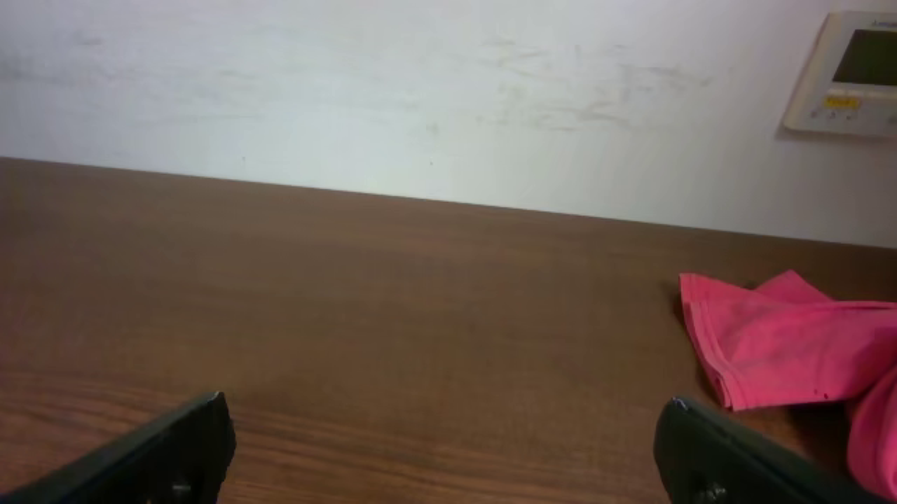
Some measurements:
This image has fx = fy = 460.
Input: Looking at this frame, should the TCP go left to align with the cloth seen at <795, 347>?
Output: no
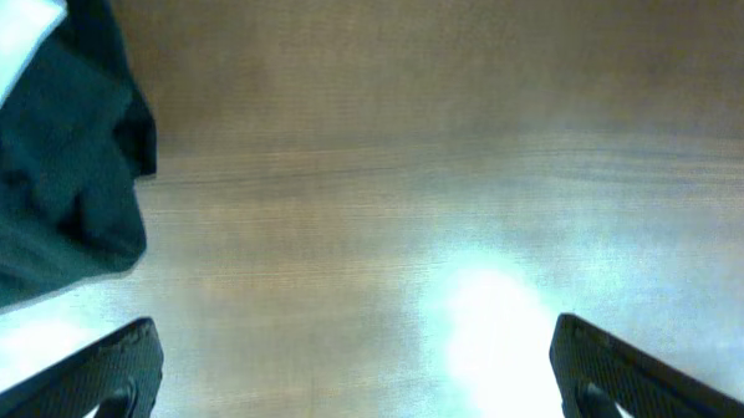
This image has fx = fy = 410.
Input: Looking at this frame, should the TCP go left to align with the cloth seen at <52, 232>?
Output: yes
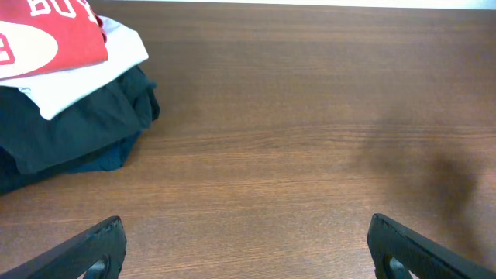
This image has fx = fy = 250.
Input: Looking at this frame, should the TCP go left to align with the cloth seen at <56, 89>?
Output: yes
